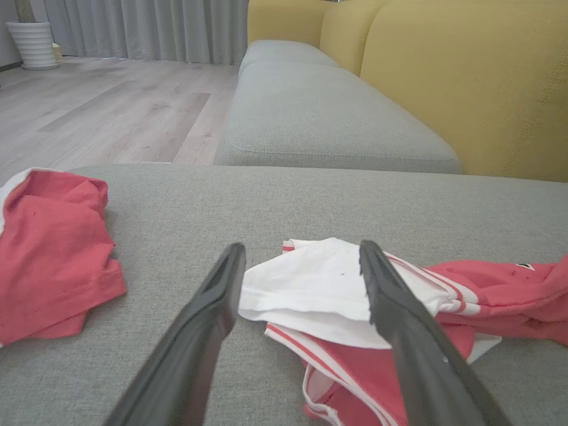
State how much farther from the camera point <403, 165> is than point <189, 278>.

0.370 metres

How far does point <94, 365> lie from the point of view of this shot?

0.181 metres

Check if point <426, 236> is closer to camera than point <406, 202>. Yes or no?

Yes

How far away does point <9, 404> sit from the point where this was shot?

0.162 metres

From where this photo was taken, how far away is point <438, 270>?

0.202 metres

